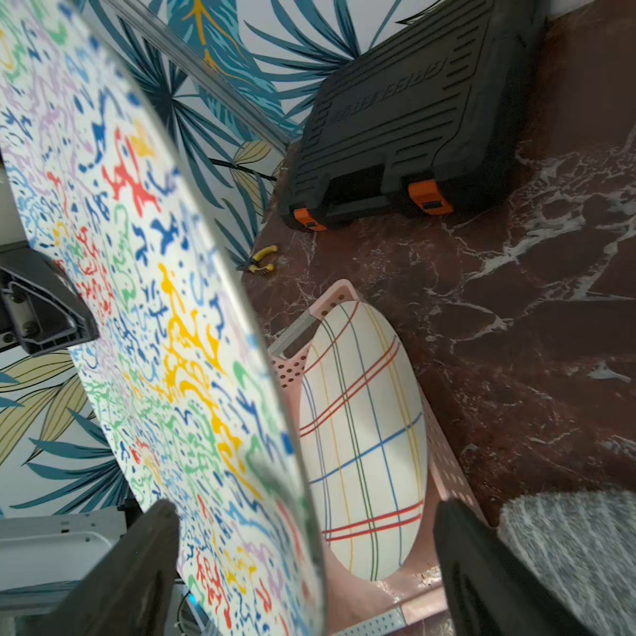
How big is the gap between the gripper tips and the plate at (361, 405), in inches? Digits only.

11.1

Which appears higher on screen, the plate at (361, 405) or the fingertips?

the plate at (361, 405)

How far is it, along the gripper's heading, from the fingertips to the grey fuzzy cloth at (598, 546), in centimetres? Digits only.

7.7

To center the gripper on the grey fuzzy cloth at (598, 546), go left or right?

right

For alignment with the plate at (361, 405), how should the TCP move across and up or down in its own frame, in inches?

right 2.2, down 6.1

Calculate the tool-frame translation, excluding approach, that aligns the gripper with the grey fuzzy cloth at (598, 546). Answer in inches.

right 7.1, down 5.2

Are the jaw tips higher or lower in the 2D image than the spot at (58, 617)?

higher

